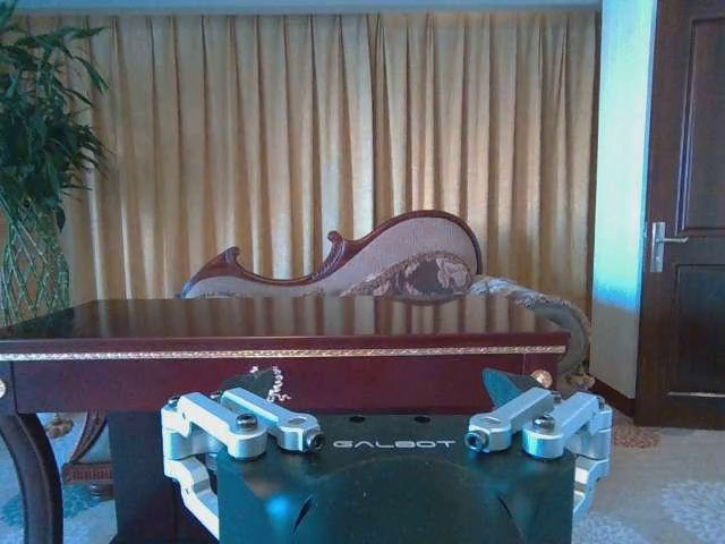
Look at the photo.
1. How far away does pixel 700,278 sit from the point where this was shot?
2.04 m
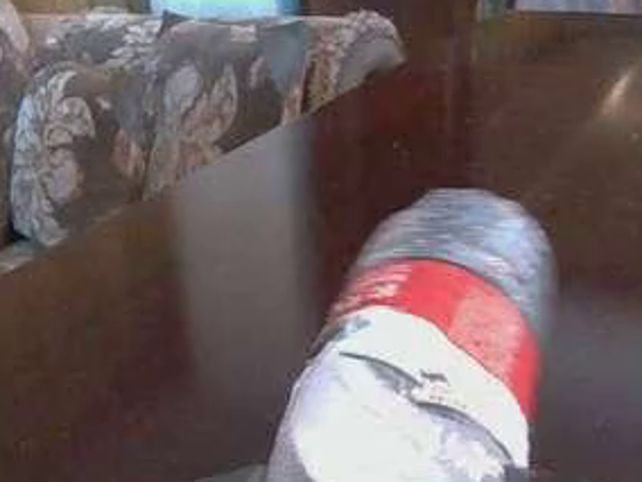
2. How far away does pixel 593,204 sit from the point where this was shot?
0.48 m
